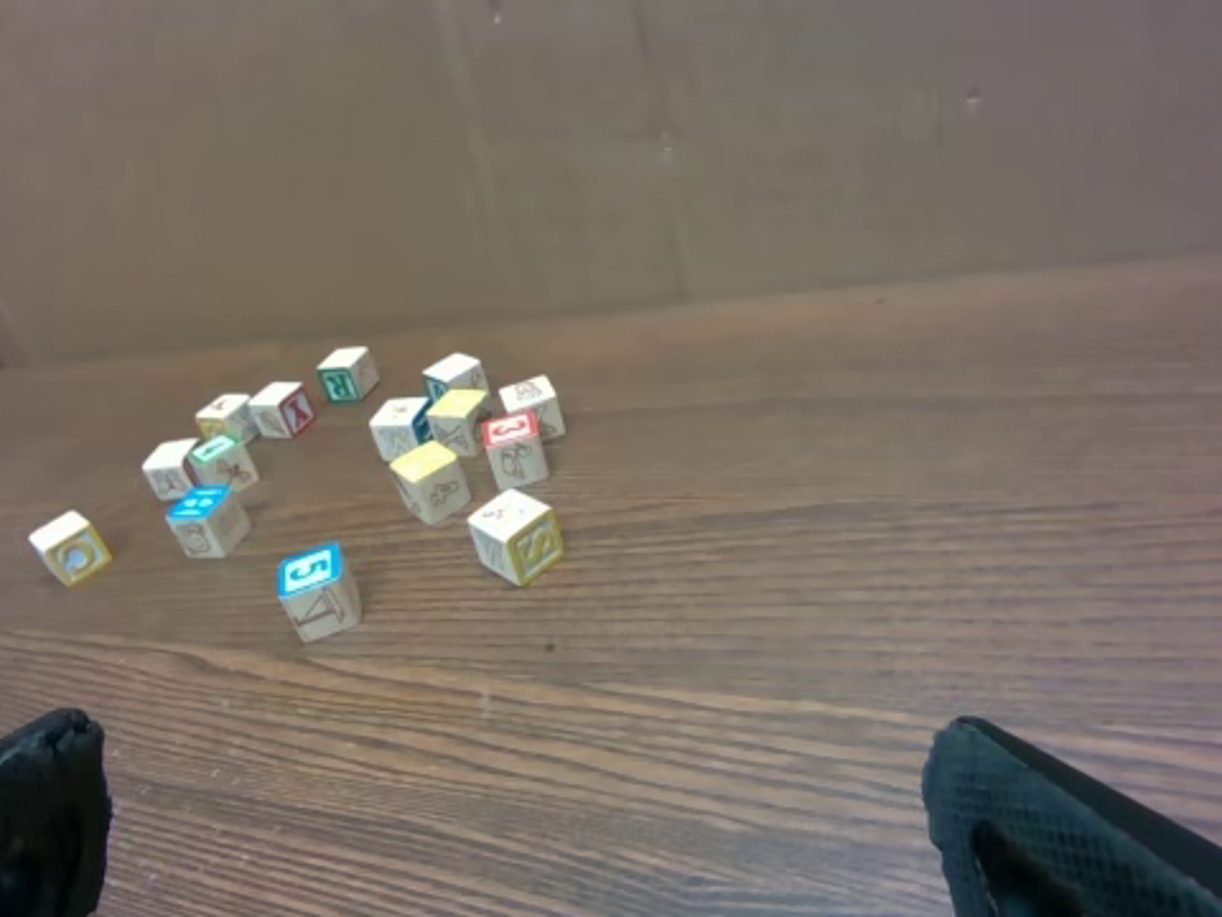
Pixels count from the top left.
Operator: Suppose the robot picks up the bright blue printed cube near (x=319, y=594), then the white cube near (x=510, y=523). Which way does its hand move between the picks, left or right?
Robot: right
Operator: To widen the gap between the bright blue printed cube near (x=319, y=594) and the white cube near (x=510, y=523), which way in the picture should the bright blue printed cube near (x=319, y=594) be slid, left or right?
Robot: left
